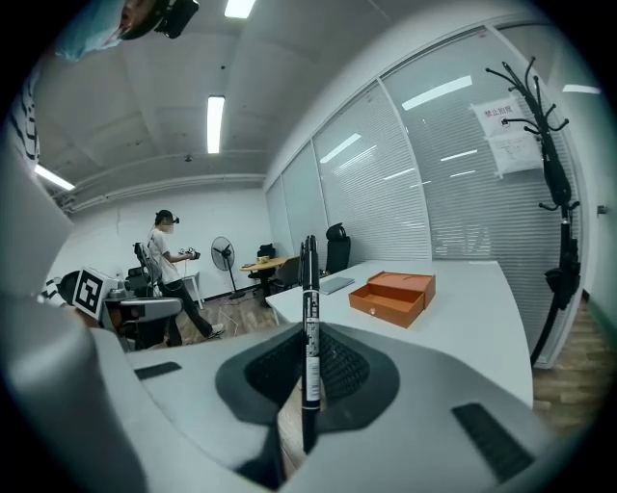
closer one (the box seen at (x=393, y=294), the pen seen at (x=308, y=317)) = the pen
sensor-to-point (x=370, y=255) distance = 1.35 m
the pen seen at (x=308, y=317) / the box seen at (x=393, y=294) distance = 0.53 m
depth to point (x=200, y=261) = 2.93 m
